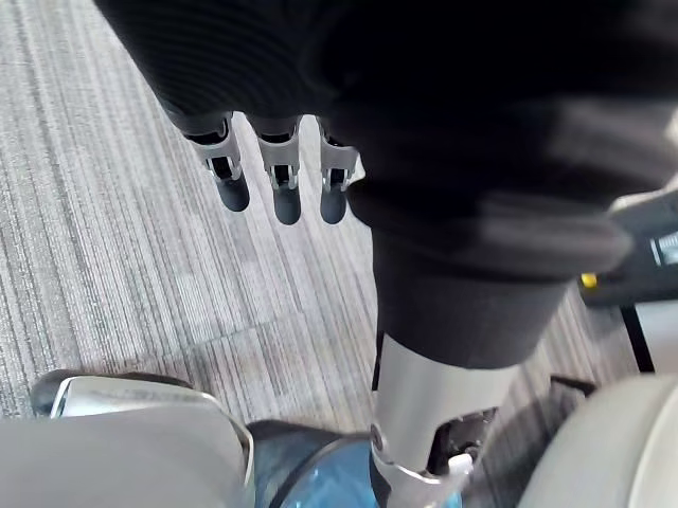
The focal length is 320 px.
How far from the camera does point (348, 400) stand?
0.603 m

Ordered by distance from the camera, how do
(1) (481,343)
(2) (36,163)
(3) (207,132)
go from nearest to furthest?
(1) (481,343)
(3) (207,132)
(2) (36,163)

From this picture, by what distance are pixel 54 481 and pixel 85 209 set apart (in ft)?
1.668

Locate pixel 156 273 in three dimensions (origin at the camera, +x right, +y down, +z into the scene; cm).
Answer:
(-30.3, 1.5, 50.8)

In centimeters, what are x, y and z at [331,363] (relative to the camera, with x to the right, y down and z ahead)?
(-3.1, 18.7, 60.0)

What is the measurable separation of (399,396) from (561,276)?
0.053m

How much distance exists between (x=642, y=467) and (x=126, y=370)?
2.531 feet

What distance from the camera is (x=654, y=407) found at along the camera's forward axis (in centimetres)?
56.8

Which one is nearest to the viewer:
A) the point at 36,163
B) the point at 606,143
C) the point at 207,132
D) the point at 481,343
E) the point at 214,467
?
the point at 606,143

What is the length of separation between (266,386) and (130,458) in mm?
424

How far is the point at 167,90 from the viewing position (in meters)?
0.078

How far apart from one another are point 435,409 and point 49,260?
58.3 centimetres

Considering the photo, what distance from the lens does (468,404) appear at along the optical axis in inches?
3.44

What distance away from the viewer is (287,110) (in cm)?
7.9

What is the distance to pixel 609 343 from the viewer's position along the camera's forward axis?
46.25 inches

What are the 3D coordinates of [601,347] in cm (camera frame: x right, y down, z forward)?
(89.5, 29.5, 112.9)

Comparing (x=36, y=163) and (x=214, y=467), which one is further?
(x=36, y=163)

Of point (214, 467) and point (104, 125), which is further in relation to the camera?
point (104, 125)

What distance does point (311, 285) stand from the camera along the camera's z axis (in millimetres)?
613

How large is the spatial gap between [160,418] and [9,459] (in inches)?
2.22

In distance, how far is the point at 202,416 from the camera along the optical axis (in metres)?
0.173

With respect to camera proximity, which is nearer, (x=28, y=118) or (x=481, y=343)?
(x=481, y=343)

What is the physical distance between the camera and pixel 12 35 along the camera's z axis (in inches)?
19.05
